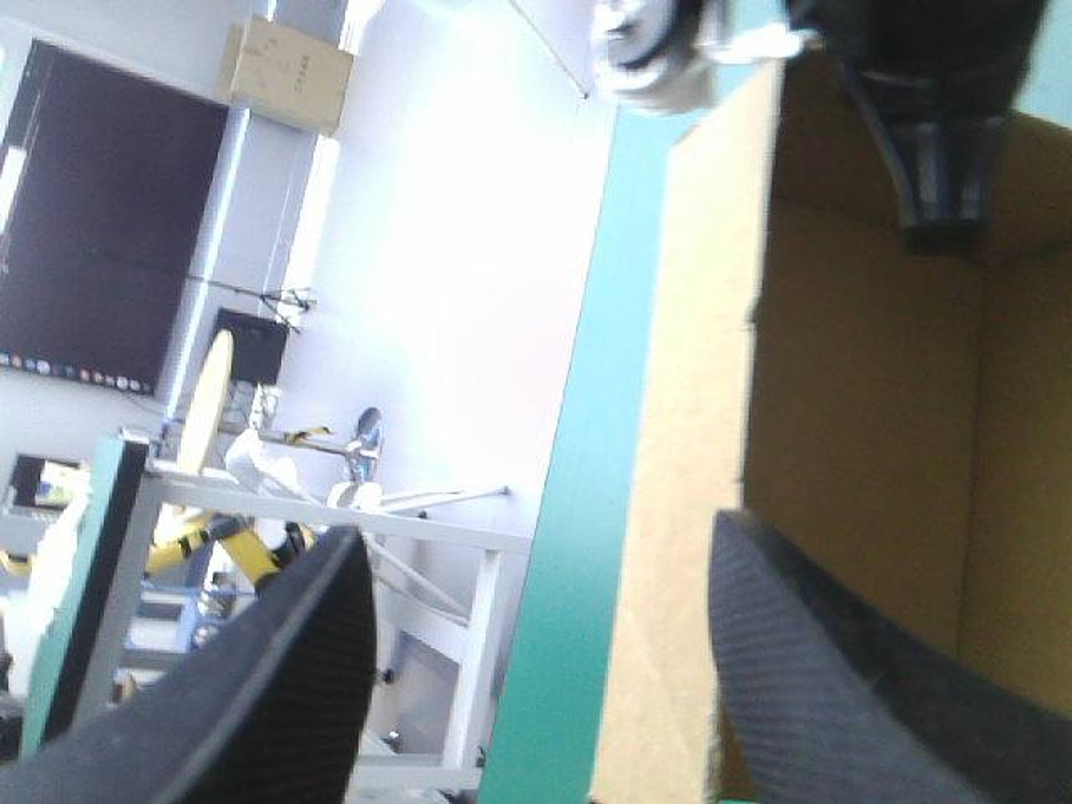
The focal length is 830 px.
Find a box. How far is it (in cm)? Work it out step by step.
Location: (292, 76)
Edges: (270, 116), (301, 32)
Size in the image = sqrt((301 - 270)^2 + (116 - 32)^2) = 90 px
True size ≈ 59.5 cm
Distance from the camera = focal length * true size / size in the image = 830 * 59.5 / 90 = 548.7 cm
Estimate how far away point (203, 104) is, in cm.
542.1
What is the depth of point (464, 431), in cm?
307.9
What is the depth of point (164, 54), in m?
5.27
